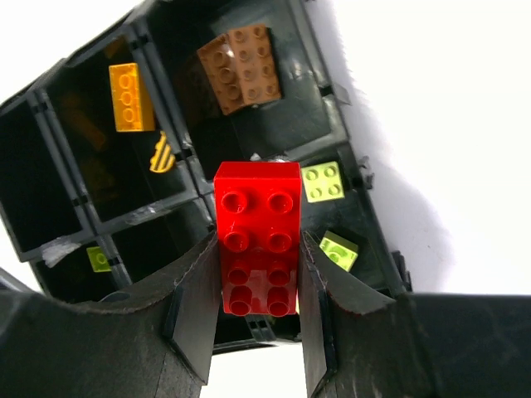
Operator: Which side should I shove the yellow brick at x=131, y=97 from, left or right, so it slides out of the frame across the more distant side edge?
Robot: left
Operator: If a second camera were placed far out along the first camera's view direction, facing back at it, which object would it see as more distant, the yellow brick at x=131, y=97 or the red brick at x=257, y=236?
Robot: the red brick
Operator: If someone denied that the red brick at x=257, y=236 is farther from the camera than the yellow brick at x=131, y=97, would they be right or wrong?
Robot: right
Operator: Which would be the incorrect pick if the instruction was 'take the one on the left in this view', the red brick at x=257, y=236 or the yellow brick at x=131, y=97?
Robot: the red brick
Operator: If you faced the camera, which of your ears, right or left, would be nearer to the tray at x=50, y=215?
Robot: right
